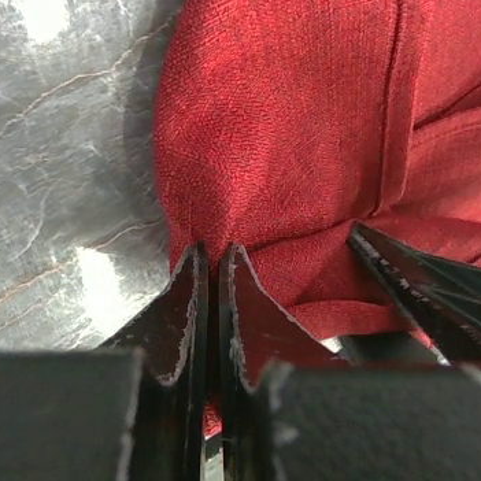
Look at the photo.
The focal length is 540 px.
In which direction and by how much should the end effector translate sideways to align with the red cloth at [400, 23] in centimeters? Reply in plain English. With respect to the gripper tips, the lateral displacement of the red cloth is 5.8 centimeters right.
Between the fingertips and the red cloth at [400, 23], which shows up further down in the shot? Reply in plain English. In the shot, the fingertips appear further down.
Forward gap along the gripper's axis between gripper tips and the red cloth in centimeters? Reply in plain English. Ignoring sideways offset, the red cloth is ahead of the fingertips along the gripper's axis by 6.4 centimeters.
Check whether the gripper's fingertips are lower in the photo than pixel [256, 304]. No.
